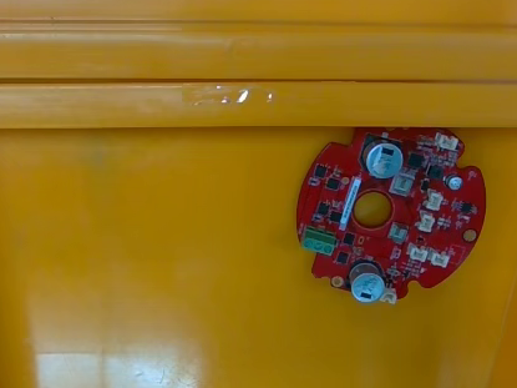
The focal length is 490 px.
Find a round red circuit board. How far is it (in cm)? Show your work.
Location: (435, 212)
Endpoints: (297, 215), (483, 215)
Apparent size = 483 - 297 = 186 px
Physical size ≈ 9.1 cm
Depth = focal length · physical size / apparent size = 490 · 9.1 / 186 = 24.0 cm
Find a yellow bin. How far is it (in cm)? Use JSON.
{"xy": [132, 112], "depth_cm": 17.0}
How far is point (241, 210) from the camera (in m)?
0.251
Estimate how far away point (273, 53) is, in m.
0.164
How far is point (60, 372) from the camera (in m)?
0.289
